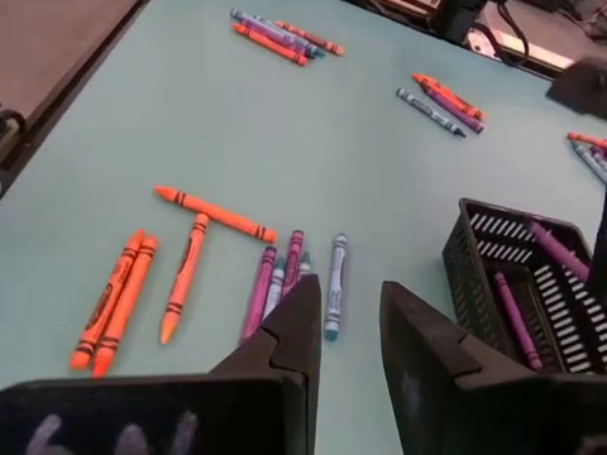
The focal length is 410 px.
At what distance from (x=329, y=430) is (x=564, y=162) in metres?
0.44

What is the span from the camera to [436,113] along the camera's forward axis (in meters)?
0.45

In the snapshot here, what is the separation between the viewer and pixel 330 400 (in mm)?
234

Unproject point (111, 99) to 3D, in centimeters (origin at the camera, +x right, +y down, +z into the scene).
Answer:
(-15.2, -10.2, 32.9)

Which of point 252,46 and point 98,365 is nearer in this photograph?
point 98,365

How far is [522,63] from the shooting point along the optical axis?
602mm

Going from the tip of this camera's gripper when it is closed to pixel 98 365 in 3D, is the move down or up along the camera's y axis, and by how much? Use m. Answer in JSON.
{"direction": "down", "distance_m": 0.051}

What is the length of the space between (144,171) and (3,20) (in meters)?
1.70

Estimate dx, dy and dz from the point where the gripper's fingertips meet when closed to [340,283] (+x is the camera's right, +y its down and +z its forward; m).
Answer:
(0.012, 0.021, 0.175)

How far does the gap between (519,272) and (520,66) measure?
1.342 ft

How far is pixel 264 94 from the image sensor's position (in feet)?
1.28

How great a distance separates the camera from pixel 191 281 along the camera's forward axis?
258 millimetres

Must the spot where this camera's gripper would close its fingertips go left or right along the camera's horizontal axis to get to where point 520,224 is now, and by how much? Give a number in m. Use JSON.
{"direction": "right", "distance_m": 0.157}

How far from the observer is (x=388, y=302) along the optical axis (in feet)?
0.30

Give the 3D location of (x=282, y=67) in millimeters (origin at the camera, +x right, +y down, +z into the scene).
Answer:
(-22, -166, 425)

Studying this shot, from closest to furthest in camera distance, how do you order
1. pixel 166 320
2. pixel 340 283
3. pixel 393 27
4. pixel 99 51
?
pixel 166 320, pixel 340 283, pixel 99 51, pixel 393 27

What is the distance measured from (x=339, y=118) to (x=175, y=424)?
1.281 feet

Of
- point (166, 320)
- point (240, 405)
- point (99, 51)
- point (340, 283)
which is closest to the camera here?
point (240, 405)

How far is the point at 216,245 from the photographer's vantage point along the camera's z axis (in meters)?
0.28

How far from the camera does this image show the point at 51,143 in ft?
0.94

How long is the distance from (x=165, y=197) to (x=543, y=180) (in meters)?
0.40

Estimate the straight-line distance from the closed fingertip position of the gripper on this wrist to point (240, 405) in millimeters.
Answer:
76

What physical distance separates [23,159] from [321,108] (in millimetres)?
253

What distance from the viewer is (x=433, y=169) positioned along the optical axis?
399mm

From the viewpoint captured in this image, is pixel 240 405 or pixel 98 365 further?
pixel 98 365

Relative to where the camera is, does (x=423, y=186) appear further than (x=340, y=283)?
Yes

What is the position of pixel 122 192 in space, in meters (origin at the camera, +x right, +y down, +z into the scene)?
(-0.123, -0.024, 0.281)
